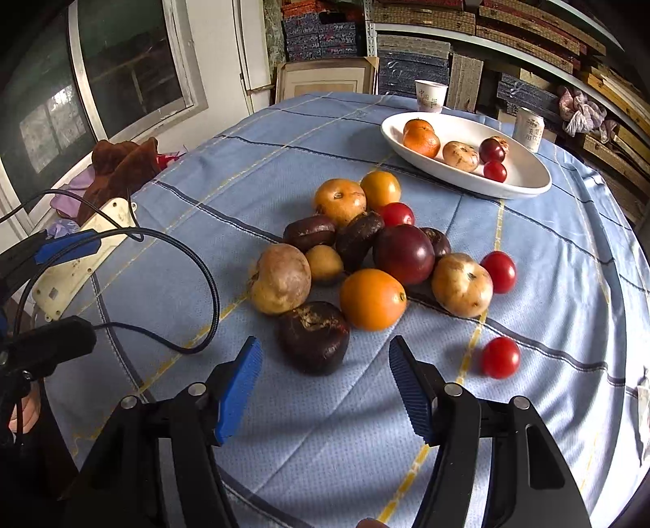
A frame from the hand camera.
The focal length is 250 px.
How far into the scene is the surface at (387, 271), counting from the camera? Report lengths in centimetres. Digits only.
14.7
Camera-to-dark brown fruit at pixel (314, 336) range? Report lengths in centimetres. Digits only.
13.3
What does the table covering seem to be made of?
Woven fabric
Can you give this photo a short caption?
A gripper reaches toward a pile of colorful produce on a blue plaid tablecloth.
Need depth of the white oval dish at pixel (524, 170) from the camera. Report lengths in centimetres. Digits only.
26.2
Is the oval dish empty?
No, the oval dish has several round food items in it.
